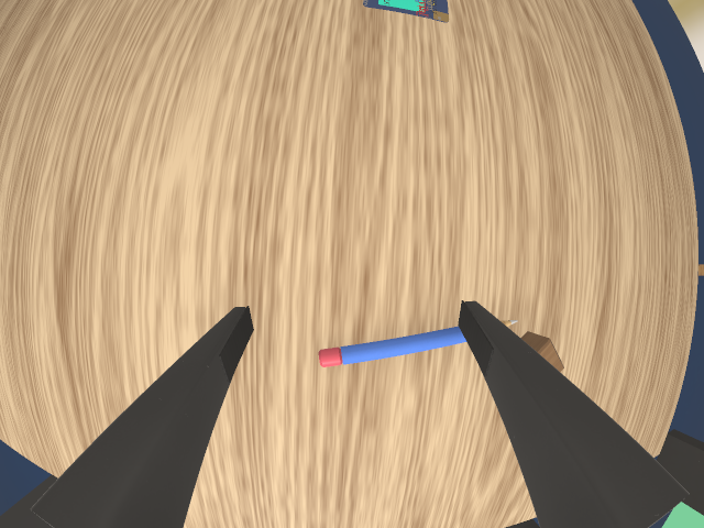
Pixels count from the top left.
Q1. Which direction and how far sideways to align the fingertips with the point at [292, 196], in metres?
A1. Left 0.029 metres

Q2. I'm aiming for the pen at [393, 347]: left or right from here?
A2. Right

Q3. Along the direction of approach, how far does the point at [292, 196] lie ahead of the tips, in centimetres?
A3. 2.5 centimetres

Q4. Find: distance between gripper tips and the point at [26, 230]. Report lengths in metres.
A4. 0.225 metres

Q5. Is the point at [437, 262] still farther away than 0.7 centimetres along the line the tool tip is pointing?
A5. Yes

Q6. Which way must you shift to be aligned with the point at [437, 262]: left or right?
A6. Right

